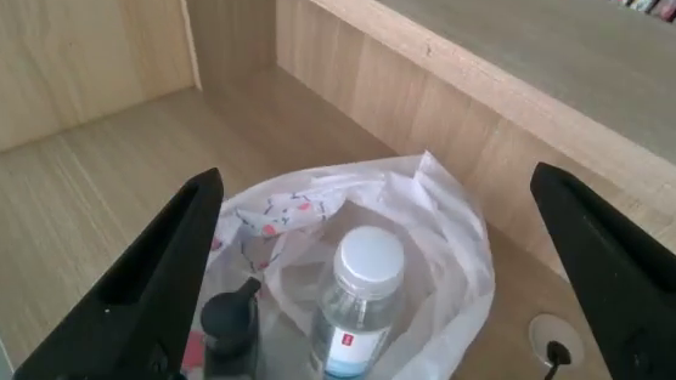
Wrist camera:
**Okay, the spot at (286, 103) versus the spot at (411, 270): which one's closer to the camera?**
spot at (411, 270)

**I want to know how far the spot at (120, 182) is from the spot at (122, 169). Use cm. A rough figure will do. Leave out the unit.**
2

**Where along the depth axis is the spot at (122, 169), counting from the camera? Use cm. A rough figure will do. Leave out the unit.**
49

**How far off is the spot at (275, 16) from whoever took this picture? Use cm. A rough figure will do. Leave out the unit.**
61

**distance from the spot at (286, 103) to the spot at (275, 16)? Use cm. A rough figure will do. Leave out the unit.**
14

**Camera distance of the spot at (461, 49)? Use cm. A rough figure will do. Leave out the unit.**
26

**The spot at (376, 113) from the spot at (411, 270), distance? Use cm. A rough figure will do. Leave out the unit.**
23

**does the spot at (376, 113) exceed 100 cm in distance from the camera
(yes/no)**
No

